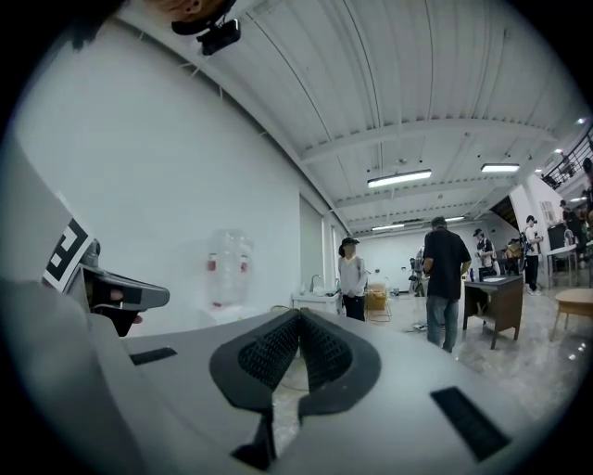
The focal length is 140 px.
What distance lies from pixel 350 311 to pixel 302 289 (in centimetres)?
75.4

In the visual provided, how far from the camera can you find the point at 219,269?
0.76 meters

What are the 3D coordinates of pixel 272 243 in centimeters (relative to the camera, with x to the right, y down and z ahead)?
(-32.2, 5.1, 157.2)

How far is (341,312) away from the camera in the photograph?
192.2 centimetres

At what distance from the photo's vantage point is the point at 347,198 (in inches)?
150.49

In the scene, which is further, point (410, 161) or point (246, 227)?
point (410, 161)

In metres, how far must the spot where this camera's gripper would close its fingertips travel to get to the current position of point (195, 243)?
1.01

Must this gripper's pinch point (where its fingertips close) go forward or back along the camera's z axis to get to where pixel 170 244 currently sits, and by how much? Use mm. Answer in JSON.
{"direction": "forward", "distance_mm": 565}

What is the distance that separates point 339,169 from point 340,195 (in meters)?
1.11

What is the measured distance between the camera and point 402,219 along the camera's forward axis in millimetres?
4491

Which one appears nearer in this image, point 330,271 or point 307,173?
point 307,173

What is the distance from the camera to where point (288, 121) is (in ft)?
5.23

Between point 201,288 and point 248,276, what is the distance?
1.154ft

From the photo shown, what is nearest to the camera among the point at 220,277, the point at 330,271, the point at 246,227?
the point at 220,277

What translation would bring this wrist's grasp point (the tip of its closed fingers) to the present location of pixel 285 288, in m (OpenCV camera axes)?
(-0.183, 0.563, 1.563)

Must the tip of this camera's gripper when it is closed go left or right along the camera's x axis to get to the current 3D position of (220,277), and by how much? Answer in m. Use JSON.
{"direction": "left", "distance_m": 0.476}

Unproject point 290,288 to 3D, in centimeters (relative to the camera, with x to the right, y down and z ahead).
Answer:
(-13.9, 64.8, 175.8)

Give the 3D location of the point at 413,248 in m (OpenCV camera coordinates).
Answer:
(4.414, 0.355, 4.640)

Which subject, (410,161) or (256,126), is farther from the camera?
(410,161)

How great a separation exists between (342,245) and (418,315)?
107.20 inches

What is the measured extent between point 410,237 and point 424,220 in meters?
0.91

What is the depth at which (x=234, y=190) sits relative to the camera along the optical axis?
1170 mm

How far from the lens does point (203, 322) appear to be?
2.250ft

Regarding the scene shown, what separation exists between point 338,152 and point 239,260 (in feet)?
6.87

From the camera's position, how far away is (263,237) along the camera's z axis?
1450 mm

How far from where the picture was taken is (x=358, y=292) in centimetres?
176.2

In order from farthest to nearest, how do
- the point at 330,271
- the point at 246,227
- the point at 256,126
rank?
1. the point at 330,271
2. the point at 256,126
3. the point at 246,227
